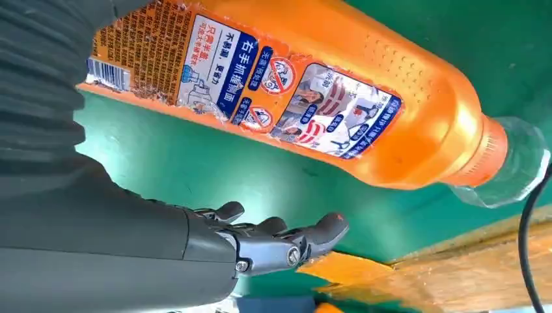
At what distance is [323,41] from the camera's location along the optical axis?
0.121 metres

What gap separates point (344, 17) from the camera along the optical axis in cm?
12.2

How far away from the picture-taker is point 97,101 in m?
0.226

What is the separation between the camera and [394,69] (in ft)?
0.436

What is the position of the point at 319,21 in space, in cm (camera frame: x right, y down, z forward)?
(1.9, -5.8, 11.9)

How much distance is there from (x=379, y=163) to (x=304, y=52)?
7.7cm

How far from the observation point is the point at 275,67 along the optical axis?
0.122m

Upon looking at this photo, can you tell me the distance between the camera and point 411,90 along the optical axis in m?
0.138

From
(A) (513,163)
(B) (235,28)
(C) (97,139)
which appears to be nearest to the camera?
(B) (235,28)

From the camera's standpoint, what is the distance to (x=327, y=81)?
0.128m

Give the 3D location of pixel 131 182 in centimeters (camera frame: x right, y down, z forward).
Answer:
(-17.2, 2.9, 33.2)

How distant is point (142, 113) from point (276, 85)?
6.01 inches

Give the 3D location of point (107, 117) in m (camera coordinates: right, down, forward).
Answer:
(-0.146, -0.035, 0.241)

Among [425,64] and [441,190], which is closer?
[425,64]

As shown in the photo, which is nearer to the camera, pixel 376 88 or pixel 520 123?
pixel 376 88

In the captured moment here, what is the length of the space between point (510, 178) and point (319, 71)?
15.3 cm

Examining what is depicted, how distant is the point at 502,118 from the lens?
18.9 cm

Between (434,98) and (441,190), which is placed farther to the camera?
(441,190)

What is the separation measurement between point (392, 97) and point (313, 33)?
50mm

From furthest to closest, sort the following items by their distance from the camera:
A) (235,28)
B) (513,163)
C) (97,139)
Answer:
(97,139) → (513,163) → (235,28)

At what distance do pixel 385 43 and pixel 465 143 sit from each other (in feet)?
0.215

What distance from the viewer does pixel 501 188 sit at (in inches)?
7.31

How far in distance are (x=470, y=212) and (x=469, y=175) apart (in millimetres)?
170
